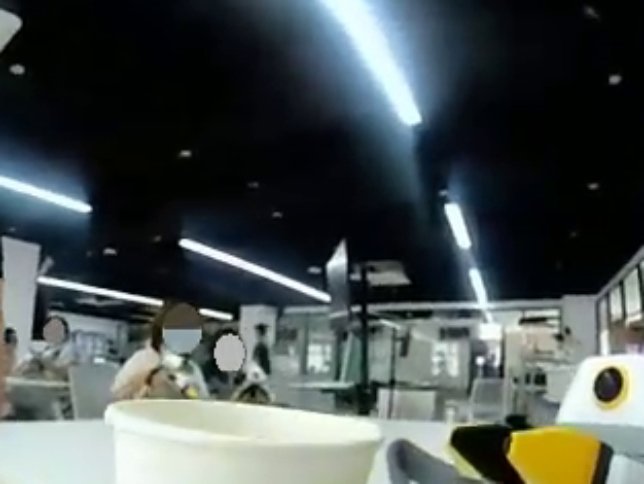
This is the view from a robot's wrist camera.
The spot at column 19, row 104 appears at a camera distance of 236.0 centimetres.
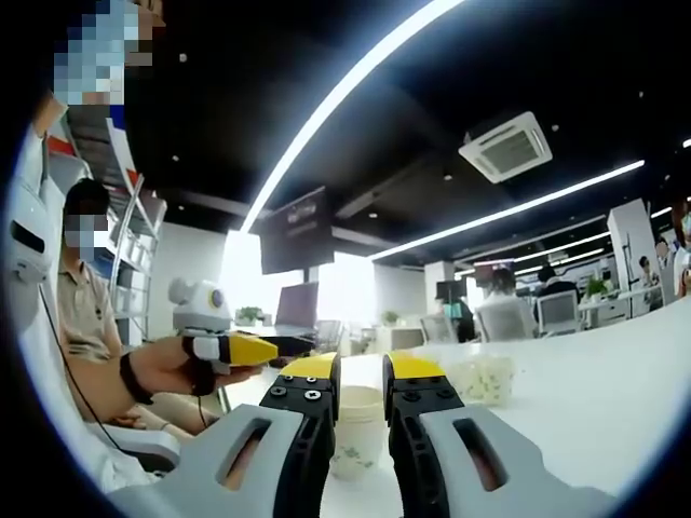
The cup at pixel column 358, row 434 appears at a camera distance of 15.8 centimetres.
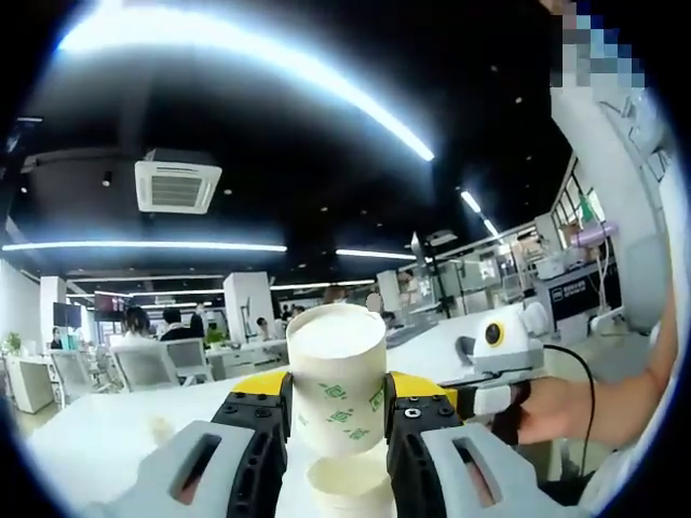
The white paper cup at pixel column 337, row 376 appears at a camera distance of 10.1 centimetres.
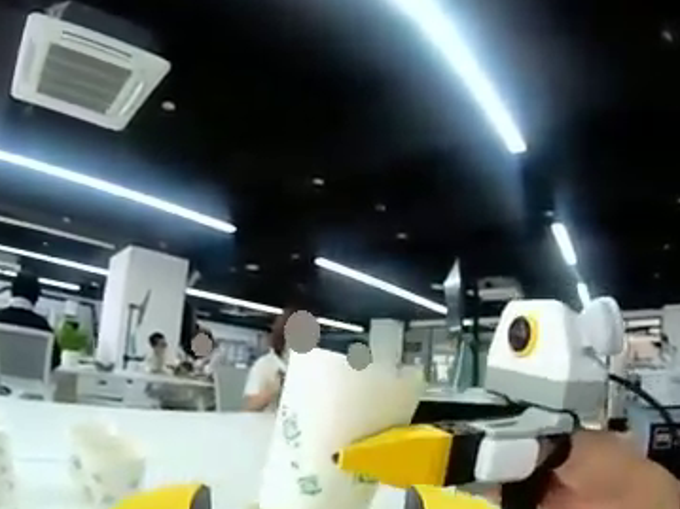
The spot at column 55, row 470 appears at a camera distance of 37.3 centimetres.
